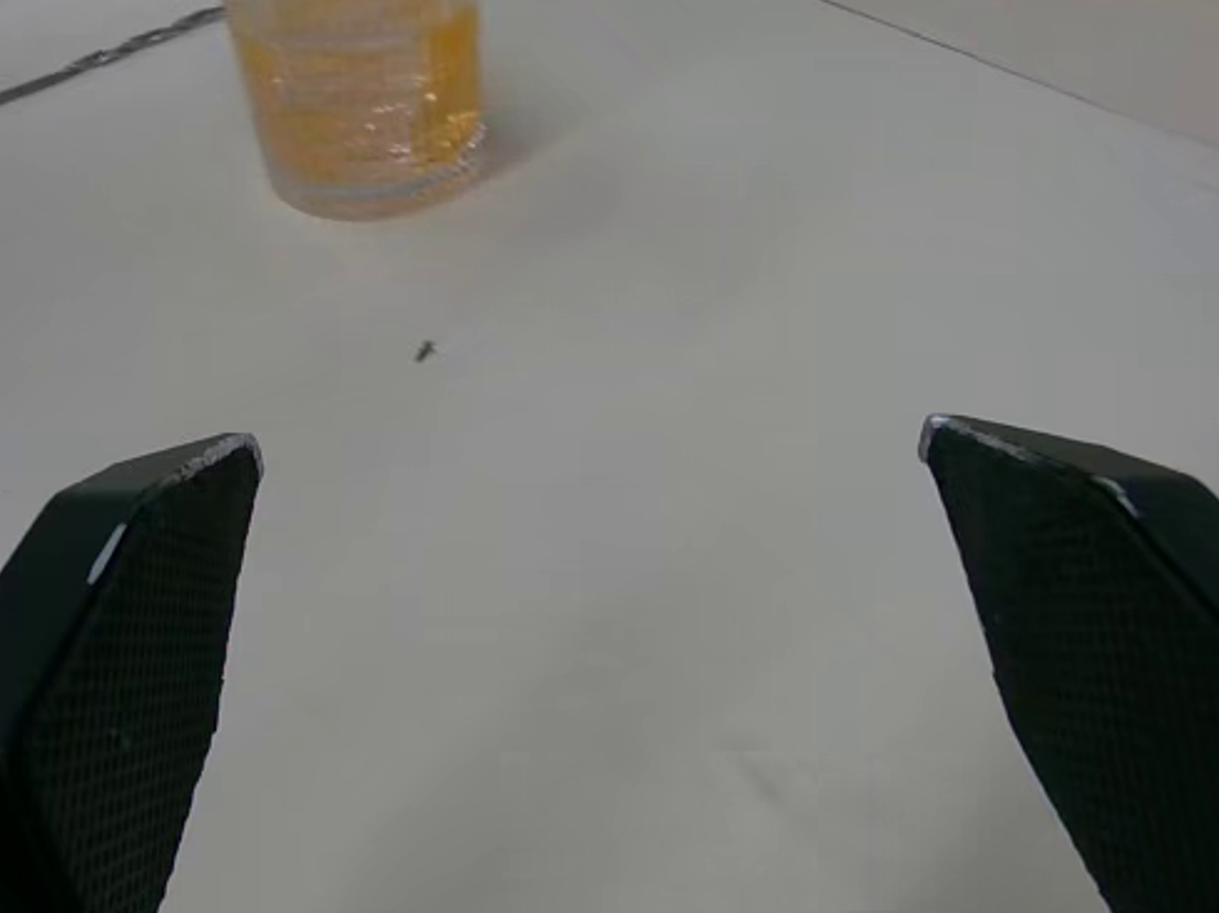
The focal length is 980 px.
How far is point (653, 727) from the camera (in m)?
0.163
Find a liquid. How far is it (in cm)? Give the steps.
Location: (359, 63)
Opposite edges: (251, 96), (479, 86)
Apparent span = sqrt((479 - 251)**2 + (96 - 86)**2) = 228 px
Actual span ~ 6.2 cm
Distance = focal length * actual span / apparent span = 980 * 6.2 / 228 = 26.6 cm
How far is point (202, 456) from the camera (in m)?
0.089
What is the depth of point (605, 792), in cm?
15.5
